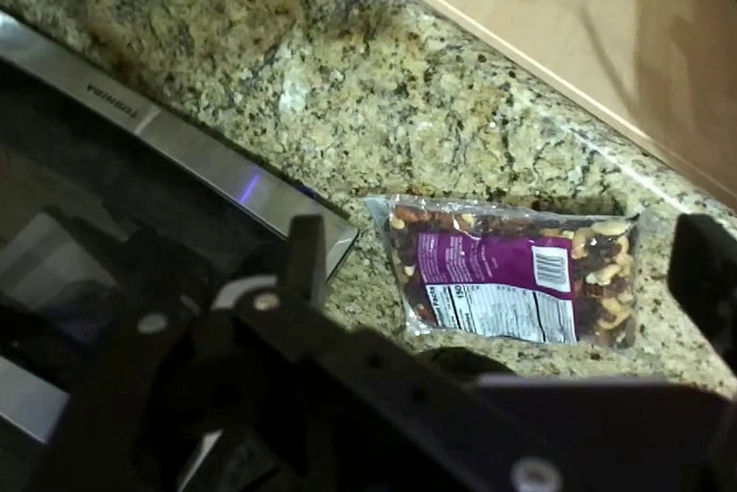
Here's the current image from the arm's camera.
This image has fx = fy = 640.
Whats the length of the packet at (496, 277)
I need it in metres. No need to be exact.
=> Roughly 0.19 metres
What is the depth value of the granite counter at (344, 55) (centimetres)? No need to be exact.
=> Roughly 48 centimetres
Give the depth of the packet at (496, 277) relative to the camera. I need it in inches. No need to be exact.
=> Roughly 19 inches
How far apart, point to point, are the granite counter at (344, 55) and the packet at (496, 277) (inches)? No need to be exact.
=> Roughly 8 inches
